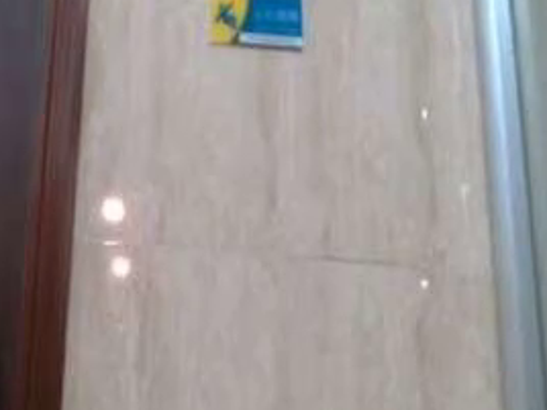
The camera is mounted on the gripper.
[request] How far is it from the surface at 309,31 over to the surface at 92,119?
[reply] Around 28.6 centimetres, point to point.
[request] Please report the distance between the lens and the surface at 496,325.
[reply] Approximately 82.8 centimetres.
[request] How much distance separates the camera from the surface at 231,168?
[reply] About 80.0 centimetres.
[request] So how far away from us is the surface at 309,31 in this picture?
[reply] About 86.8 centimetres from the camera.
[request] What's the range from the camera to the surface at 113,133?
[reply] About 77.8 centimetres from the camera.
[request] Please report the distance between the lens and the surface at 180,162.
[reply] The depth is 78.8 centimetres.
